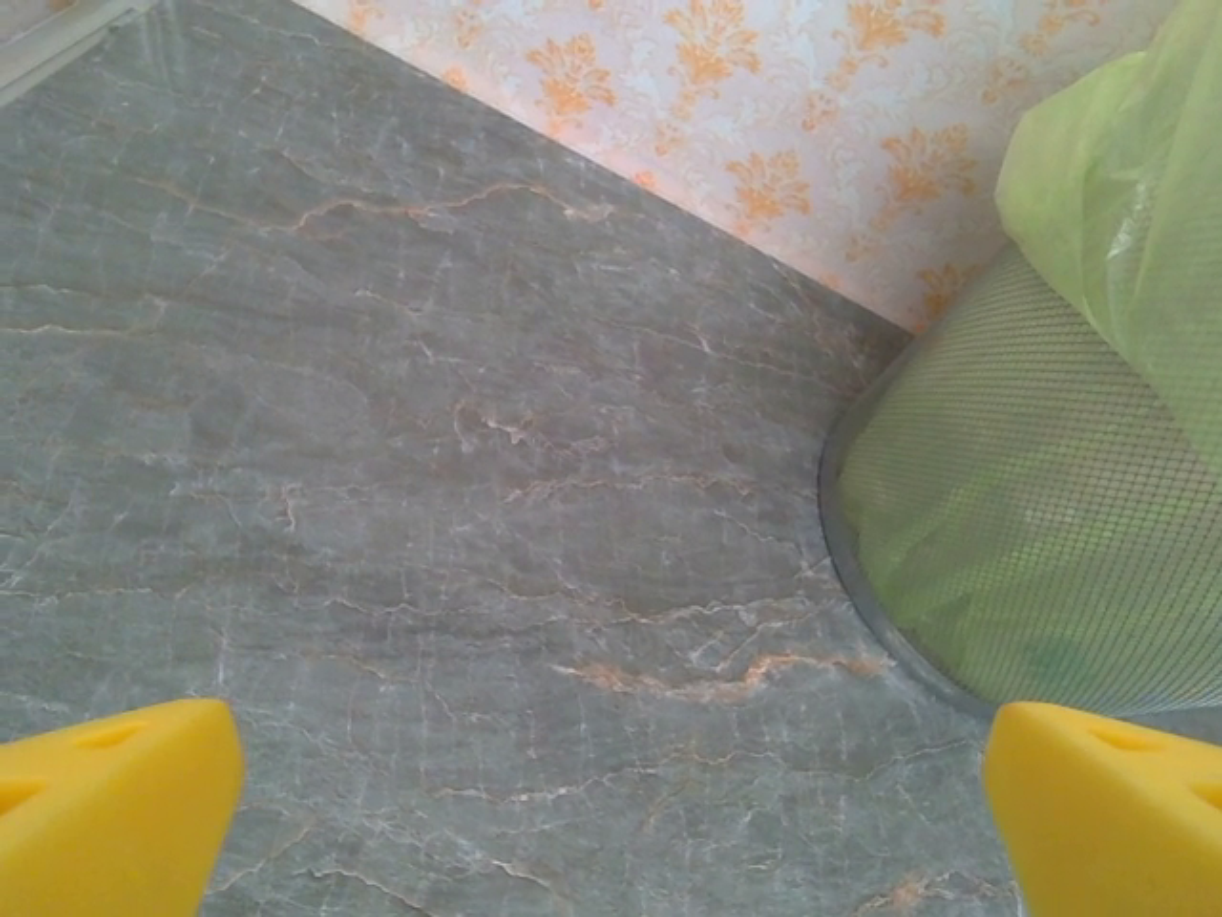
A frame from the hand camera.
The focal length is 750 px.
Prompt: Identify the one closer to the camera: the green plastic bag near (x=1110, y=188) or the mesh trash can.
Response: green plastic bag

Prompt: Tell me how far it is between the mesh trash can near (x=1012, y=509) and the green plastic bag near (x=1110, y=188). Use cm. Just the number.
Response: 12.2

